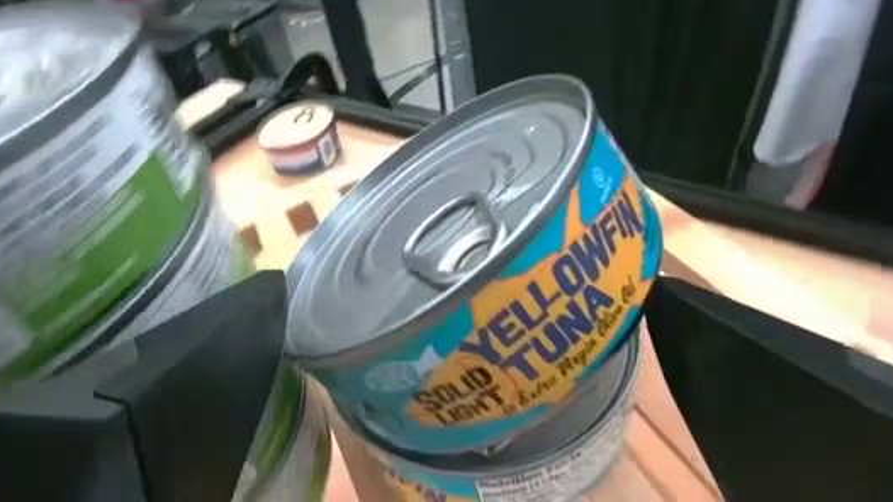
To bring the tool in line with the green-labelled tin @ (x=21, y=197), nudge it left.
